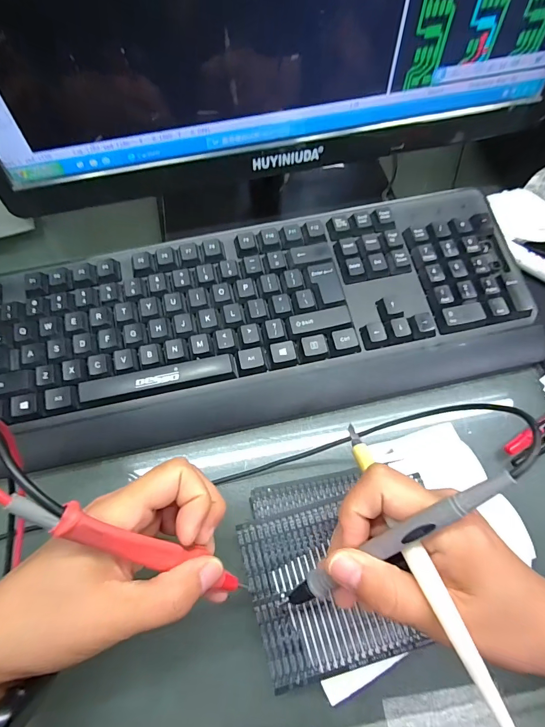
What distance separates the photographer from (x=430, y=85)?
0.933 ft

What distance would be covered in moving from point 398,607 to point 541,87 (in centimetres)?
38.0

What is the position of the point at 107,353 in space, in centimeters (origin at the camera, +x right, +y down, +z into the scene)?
(-12.6, -0.7, 27.2)

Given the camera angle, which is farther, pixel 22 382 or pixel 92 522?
pixel 22 382

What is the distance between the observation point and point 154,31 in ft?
1.860

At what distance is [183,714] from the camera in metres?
0.215

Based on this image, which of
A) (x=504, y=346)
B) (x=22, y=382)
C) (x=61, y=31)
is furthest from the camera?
(x=61, y=31)

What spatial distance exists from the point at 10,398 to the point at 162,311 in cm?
12.5

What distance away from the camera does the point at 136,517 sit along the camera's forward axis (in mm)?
173

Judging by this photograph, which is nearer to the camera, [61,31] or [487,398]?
[487,398]

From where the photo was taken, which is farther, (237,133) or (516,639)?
(237,133)

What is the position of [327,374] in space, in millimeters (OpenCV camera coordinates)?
(40, 9, 285)

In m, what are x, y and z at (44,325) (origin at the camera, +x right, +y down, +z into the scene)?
(-0.175, -0.028, 0.275)

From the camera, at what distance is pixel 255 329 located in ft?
0.930

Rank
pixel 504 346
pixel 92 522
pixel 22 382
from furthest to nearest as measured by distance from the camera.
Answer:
pixel 504 346
pixel 22 382
pixel 92 522

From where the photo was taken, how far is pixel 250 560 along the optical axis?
230mm

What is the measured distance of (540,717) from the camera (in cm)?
21.6

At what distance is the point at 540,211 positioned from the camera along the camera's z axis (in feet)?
1.154

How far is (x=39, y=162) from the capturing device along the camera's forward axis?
264 mm

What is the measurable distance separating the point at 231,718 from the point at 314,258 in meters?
0.317

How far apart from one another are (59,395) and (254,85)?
0.449 meters

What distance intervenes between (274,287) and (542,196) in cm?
26.2

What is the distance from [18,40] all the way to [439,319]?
633 mm
